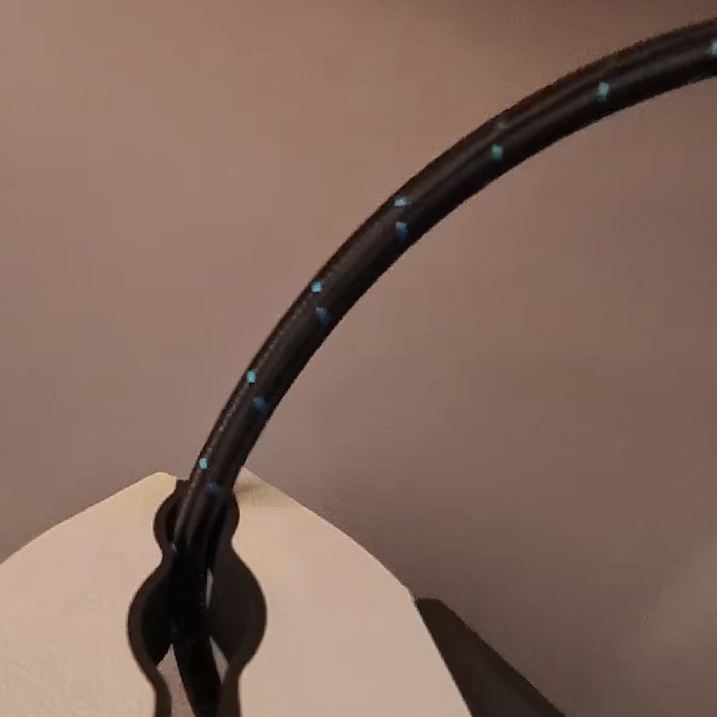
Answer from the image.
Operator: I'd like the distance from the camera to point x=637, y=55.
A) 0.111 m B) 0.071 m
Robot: A) 0.111 m
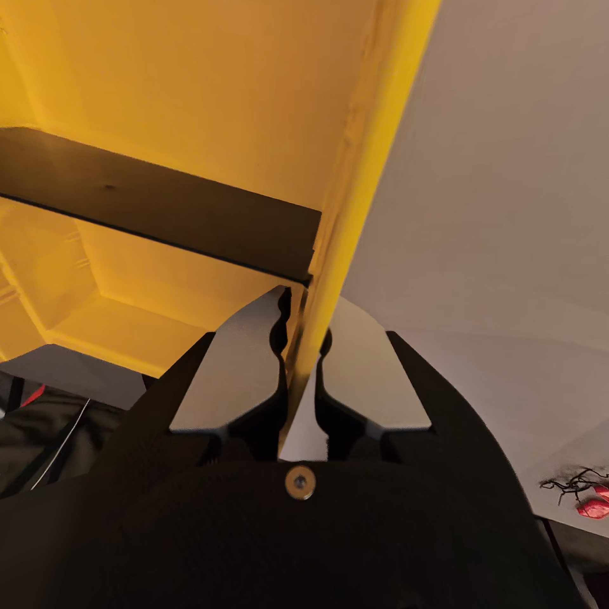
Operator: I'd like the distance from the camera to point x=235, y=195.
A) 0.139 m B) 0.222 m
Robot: A) 0.139 m
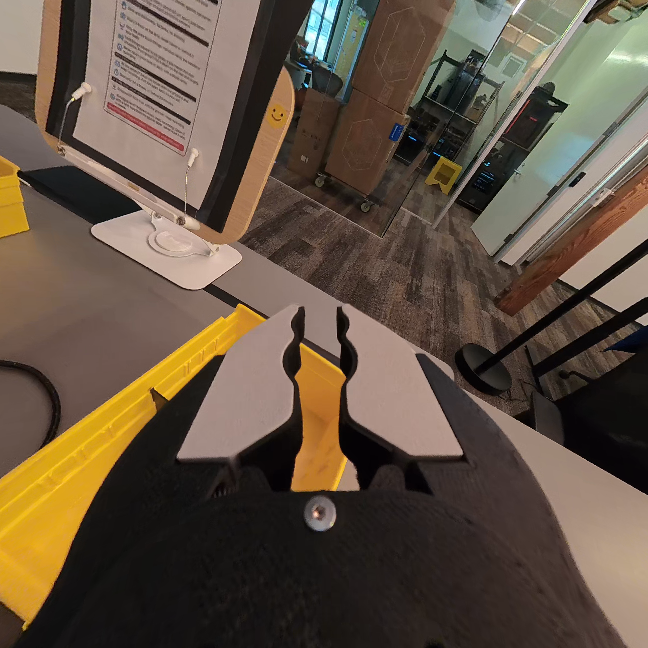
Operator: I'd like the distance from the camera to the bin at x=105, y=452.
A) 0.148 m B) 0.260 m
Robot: B) 0.260 m
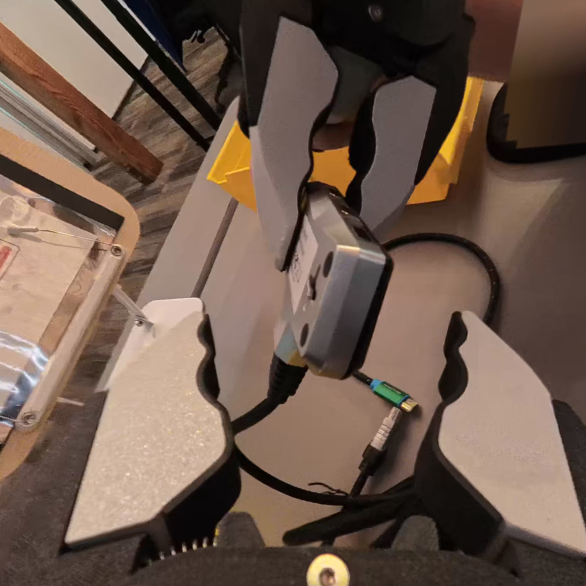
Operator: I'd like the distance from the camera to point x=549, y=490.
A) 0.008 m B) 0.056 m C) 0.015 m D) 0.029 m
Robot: B) 0.056 m
